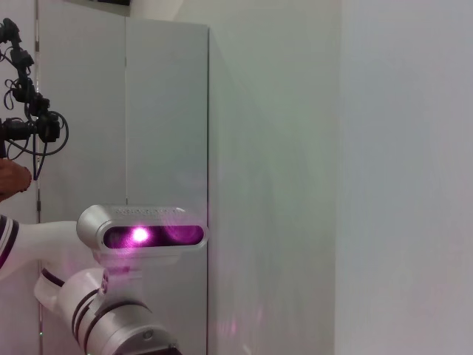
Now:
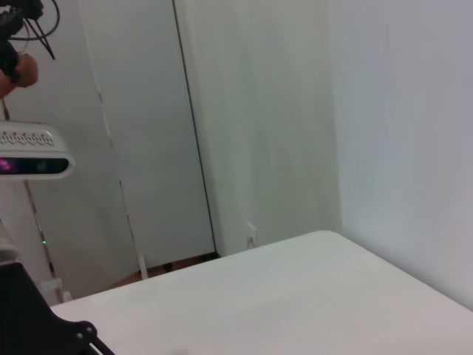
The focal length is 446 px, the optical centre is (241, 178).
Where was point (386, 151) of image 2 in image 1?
[378, 295]
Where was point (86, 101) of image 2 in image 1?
[114, 204]
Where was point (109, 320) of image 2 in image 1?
out of view
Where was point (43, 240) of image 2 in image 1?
[41, 332]
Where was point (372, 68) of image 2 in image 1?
[370, 220]
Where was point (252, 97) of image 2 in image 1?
[266, 223]
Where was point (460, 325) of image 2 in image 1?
out of view
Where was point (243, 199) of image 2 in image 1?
[243, 320]
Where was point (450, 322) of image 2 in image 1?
out of view
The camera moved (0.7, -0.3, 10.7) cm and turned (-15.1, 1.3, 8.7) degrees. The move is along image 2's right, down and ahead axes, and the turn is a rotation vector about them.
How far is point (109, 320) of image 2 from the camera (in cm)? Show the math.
Match in image 1: out of view, so can't triangulate
Depth by eye ≈ 58.9 cm
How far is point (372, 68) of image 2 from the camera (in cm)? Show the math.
Match in image 1: (370, 220)
Lens distortion: small
Without the rotation = (370, 220) rotated by (15.1, -1.3, -8.7) degrees = (357, 83)
Shift in x = 357 − 372 = -15 px
Pixels from centre = 357 − 241 = 116 px
Depth = (focal length × move right − pixels from centre × move ahead) / shift = (446 × 0.7 − 116 × 10.7) / (-15) = (312.2 − 1241.2) / (-15) = -929 / (-15) = 61.9 cm
